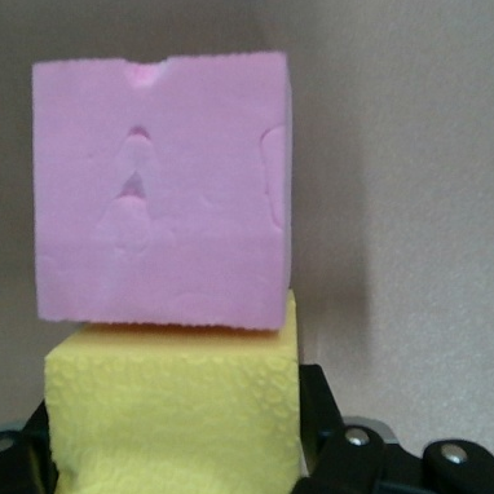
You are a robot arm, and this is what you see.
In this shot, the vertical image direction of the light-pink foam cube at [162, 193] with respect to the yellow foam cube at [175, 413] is up.
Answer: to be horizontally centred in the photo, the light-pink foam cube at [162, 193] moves right.
